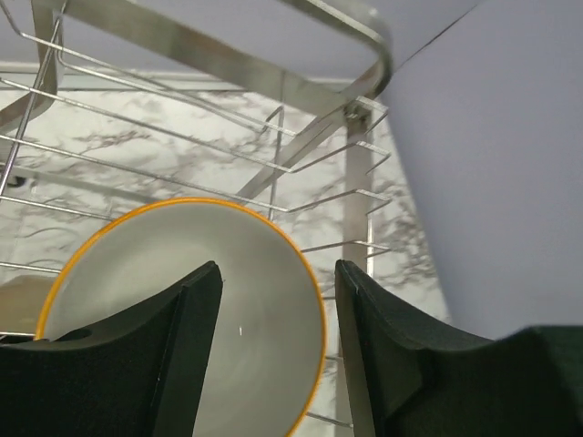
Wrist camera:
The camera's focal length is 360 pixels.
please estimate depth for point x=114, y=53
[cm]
50.8 cm.

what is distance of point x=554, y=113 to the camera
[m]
0.583 m.

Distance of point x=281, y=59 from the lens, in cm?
64.2 cm.

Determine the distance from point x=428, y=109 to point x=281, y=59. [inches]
13.6 in.

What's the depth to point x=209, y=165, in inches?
22.7 in.

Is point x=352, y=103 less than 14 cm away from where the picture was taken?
No.

